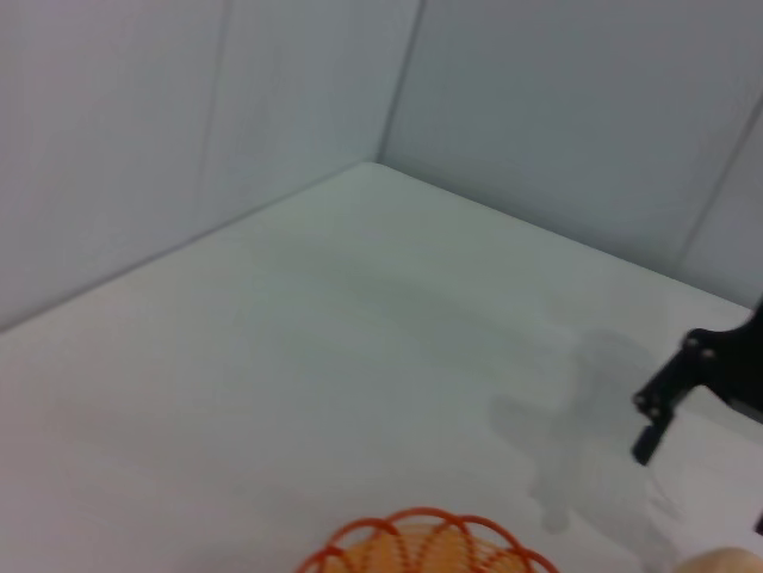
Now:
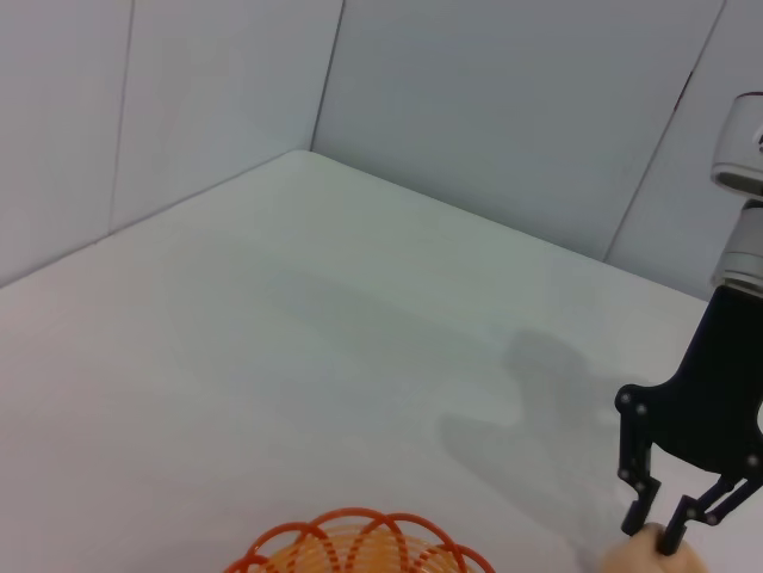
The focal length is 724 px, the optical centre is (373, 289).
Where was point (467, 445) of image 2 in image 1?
[532, 454]
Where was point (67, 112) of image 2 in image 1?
[158, 123]
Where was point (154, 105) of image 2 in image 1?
[236, 116]
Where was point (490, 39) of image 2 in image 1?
[561, 53]
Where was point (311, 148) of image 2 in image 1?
[379, 160]
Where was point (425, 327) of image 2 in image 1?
[489, 336]
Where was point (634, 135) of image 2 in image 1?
[707, 150]
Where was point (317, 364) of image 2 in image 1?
[385, 368]
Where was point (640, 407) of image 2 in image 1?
moved
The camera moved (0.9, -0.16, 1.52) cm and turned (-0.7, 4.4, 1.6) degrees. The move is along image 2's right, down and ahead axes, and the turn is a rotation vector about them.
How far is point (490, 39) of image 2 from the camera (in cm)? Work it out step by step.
Match in image 1: (561, 53)
Lens distortion: small
Corrected for the turn = (561, 53) rotated by (0.7, -4.4, -1.6) degrees = (497, 43)
Parallax in x = 497 - 490 = 7 px, too small to triangulate
Estimated depth ≈ 81.9 cm
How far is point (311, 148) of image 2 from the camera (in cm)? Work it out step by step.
Match in image 1: (379, 160)
Lens distortion: small
Corrected for the turn = (379, 160) rotated by (0.7, -4.4, -1.6) degrees = (320, 151)
Parallax in x = 320 - 311 = 9 px, too small to triangulate
Estimated depth ≈ 93.7 cm
